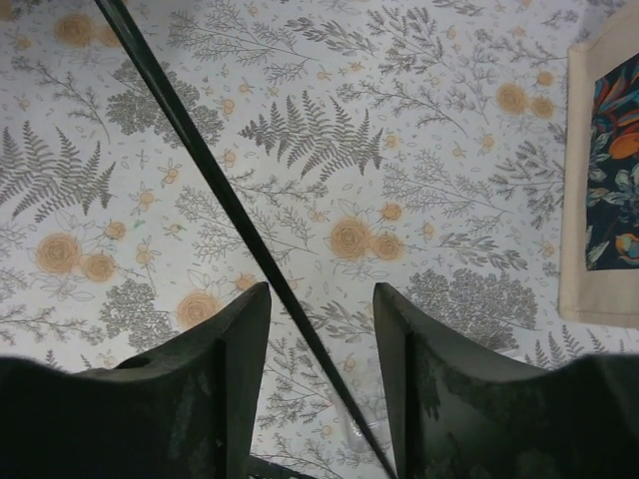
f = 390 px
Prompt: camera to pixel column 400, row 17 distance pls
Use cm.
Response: Around 46.2 cm.

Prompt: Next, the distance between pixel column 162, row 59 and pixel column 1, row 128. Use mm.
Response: Just about 173 mm.

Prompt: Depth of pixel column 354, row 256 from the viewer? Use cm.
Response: Pixel column 354, row 256 sits about 41.5 cm away.

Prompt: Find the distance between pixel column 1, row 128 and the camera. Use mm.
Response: 387 mm, roughly.

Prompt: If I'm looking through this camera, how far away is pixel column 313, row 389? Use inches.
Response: 15.4 in.

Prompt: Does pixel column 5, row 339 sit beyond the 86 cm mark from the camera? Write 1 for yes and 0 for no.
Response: 0

